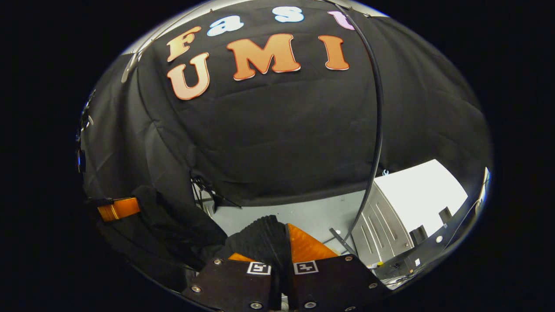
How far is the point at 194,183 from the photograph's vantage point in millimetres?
1008

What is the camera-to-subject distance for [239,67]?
60.9cm

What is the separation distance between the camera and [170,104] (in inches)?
28.15

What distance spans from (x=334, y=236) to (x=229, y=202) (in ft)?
3.30

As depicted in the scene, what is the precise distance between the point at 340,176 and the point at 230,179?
0.93 metres

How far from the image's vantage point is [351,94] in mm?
741

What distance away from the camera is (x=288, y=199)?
3.984 ft

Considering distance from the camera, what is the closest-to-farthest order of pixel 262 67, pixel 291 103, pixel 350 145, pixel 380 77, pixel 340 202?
pixel 380 77, pixel 262 67, pixel 291 103, pixel 350 145, pixel 340 202

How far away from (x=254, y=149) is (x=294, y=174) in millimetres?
393

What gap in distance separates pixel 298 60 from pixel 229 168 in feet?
3.20

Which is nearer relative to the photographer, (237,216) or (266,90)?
(266,90)

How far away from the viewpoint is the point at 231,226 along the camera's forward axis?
3.345 feet

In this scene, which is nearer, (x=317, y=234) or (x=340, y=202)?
(x=317, y=234)

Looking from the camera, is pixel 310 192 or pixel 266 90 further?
pixel 310 192

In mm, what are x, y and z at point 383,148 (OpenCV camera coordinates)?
(921, -83, 951)

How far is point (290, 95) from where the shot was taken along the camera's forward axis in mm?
740

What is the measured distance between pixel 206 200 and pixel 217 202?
117mm

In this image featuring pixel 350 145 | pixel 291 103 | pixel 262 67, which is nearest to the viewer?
pixel 262 67

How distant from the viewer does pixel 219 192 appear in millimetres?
1182

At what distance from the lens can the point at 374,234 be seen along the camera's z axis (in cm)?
44.0

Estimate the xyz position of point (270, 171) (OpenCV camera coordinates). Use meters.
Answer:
(-0.057, 0.139, 1.059)

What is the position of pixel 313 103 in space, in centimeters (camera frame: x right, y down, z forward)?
(22.1, -36.4, 77.5)

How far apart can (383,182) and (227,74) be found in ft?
3.29
